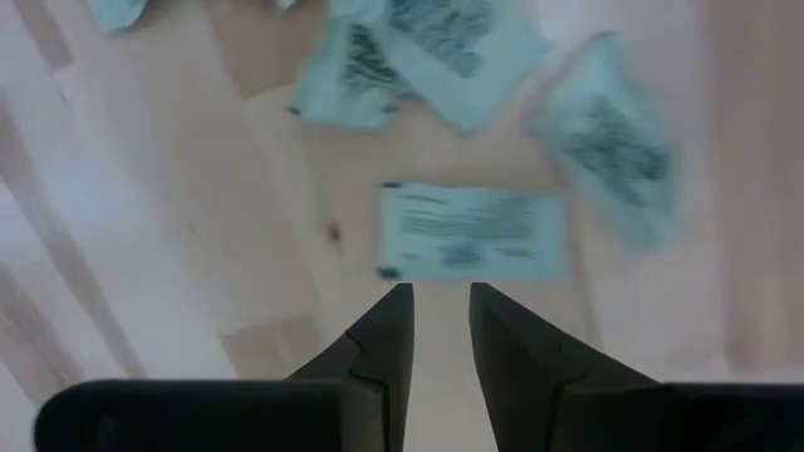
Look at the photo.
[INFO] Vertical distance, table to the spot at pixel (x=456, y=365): 0 millimeters.
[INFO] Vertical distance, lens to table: 124 millimeters.
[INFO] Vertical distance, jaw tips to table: 26 millimeters.
